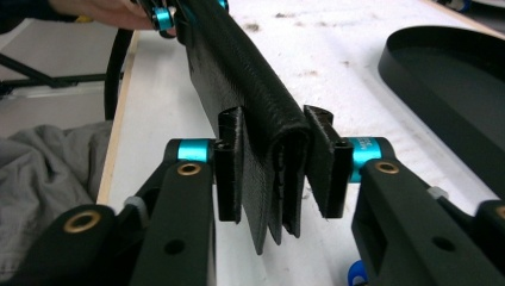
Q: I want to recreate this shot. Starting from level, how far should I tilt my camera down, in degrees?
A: 46 deg.
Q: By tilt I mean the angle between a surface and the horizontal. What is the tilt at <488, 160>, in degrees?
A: 89 deg.
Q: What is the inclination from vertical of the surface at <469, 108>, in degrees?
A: 89 deg.
